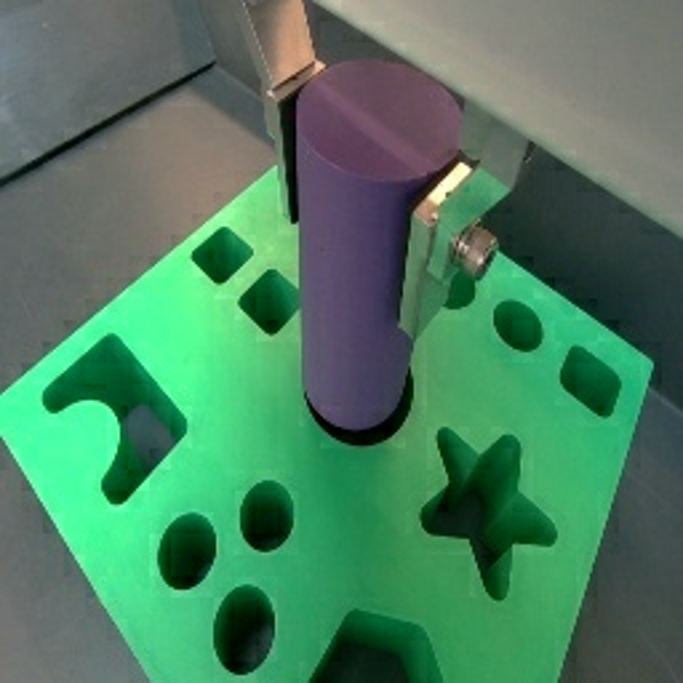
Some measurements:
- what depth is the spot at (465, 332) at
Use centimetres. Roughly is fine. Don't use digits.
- twenty-two centimetres
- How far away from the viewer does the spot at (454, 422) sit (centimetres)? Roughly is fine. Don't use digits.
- nineteen centimetres
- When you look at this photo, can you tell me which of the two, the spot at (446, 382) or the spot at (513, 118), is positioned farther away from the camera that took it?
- the spot at (446, 382)
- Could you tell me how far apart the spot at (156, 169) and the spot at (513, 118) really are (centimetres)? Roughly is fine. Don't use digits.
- thirty-three centimetres
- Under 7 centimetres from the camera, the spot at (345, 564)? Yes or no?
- no
